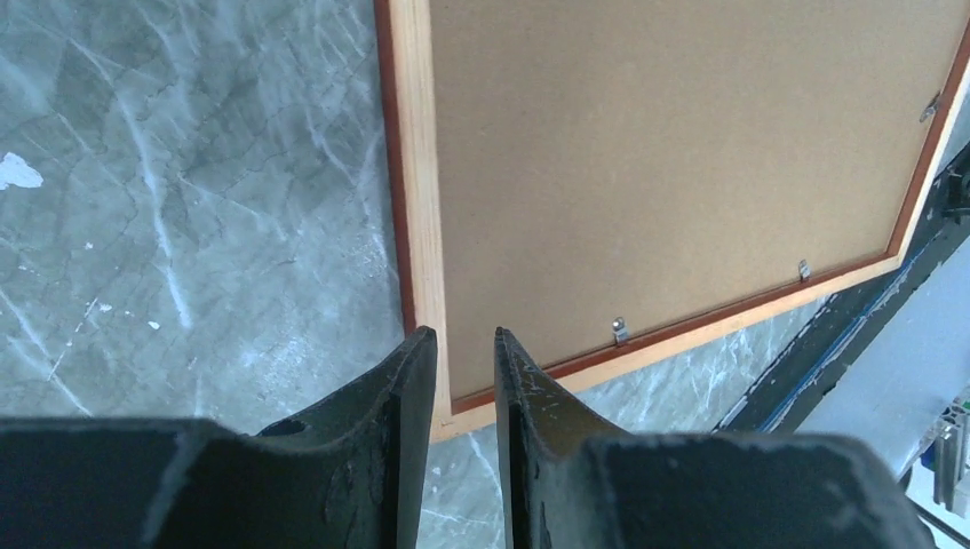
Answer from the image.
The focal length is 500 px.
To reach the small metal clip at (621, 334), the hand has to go right.
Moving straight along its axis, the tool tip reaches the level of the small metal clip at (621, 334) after 8 centimeters.
